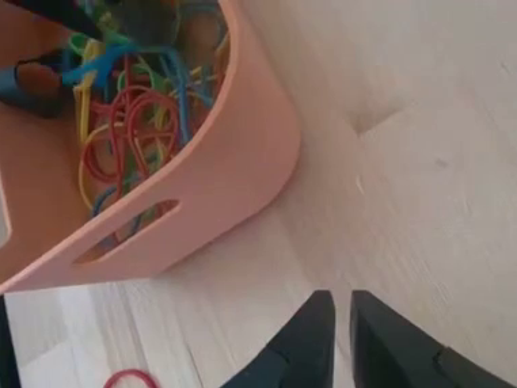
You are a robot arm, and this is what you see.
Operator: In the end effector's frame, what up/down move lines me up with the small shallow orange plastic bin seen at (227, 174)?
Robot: up: 2.6 centimeters
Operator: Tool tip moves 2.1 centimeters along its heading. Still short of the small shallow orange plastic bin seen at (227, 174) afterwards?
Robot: yep
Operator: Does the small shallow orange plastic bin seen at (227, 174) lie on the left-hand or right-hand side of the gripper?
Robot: left
